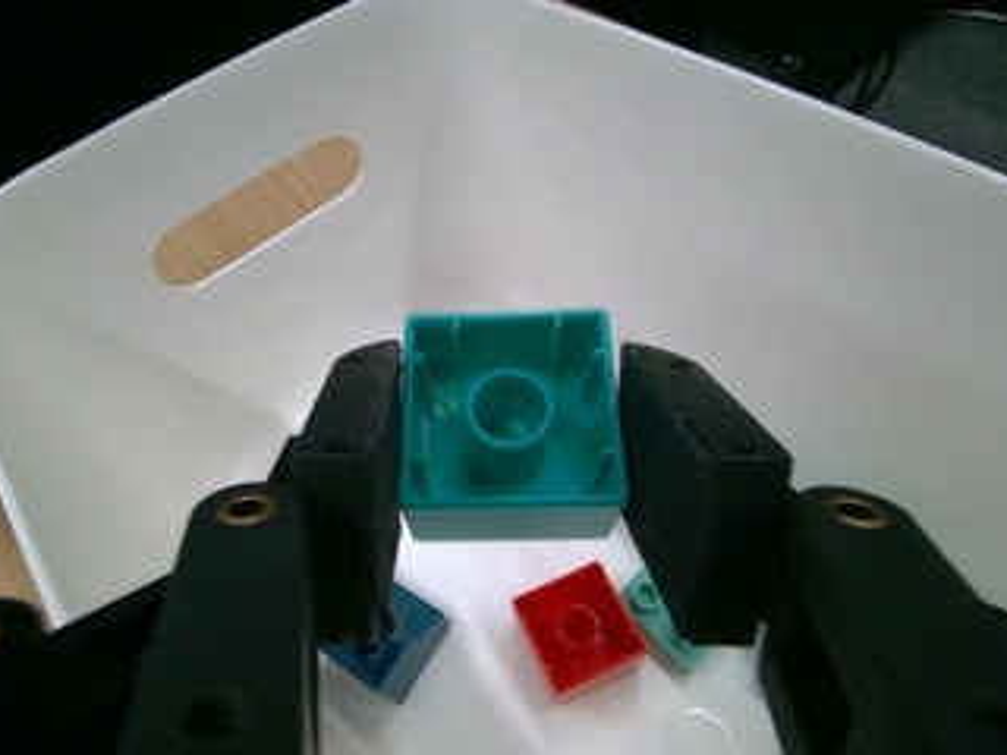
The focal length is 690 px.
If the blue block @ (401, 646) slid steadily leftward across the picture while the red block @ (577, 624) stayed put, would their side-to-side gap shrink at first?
no
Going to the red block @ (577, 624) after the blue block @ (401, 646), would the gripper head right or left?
right
